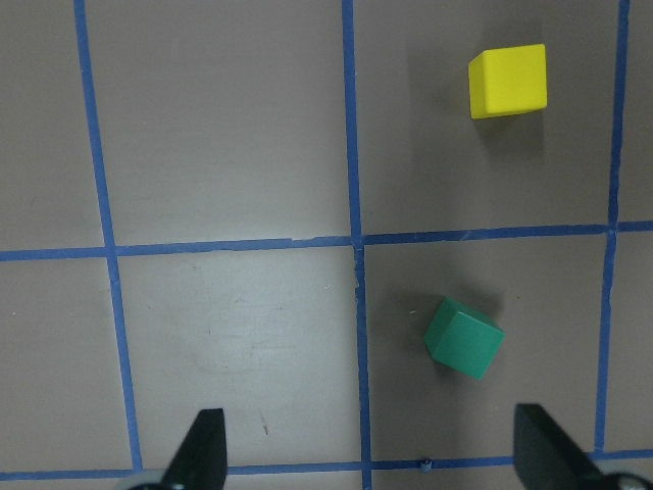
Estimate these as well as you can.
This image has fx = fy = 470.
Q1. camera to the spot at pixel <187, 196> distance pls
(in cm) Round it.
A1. about 45cm

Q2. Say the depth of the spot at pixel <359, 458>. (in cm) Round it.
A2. about 49cm

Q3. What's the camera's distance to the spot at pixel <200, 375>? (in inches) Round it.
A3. about 19in

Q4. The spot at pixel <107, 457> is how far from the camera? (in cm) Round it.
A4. about 50cm

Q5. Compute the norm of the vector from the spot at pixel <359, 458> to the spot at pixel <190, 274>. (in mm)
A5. about 259mm

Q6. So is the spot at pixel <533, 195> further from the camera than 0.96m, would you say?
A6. no

